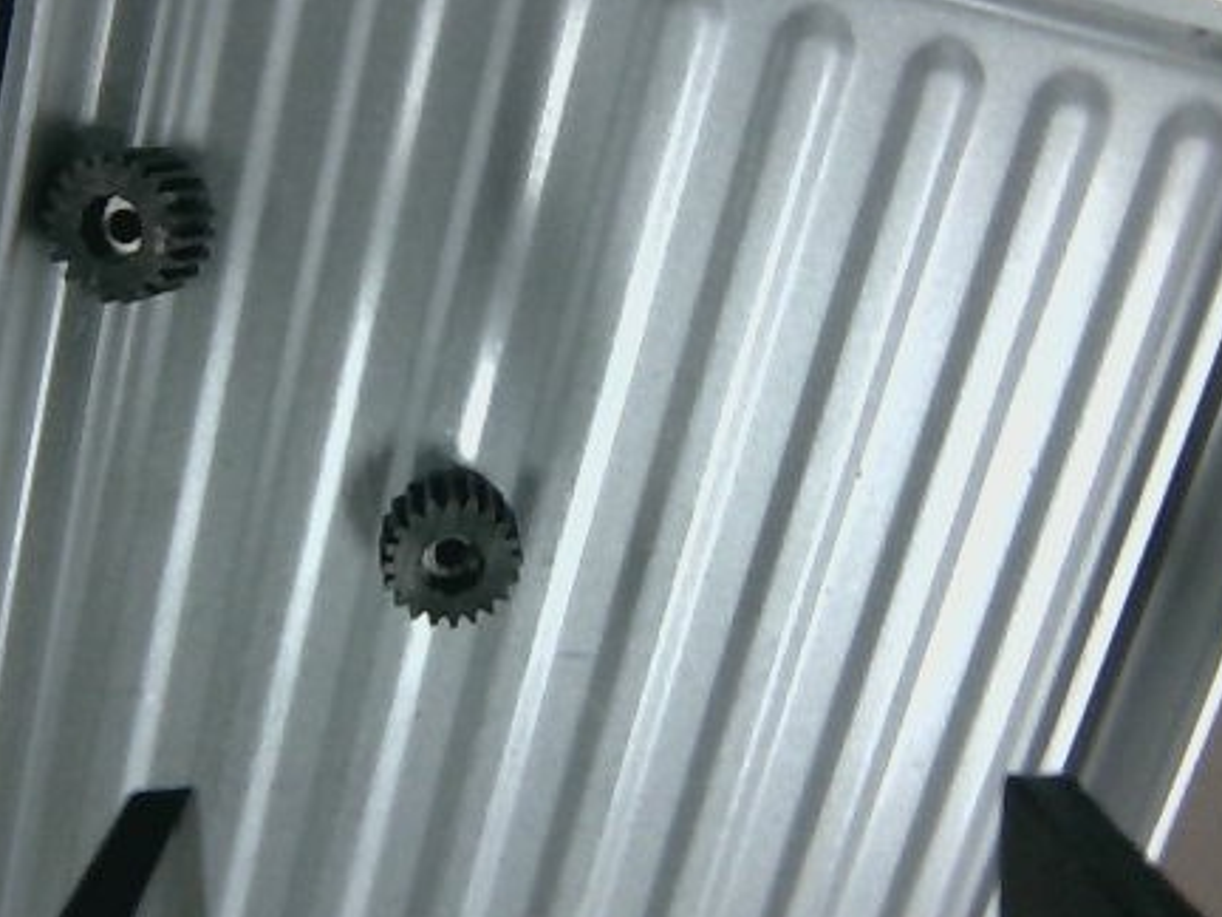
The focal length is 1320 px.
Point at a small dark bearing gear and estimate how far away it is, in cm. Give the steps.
Location: (448, 527)
Opposite edges: (398, 602), (502, 498)
Span in pixels = √((502 - 398)² + (602 - 498)²) = 147 px
Real span ≈ 2.2 cm
Depth = focal length × real span / span in pixels = 1320 × 2.2 / 147 = 19.8 cm
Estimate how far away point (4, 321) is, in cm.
18.9
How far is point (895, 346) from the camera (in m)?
0.20
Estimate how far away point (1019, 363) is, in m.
0.21
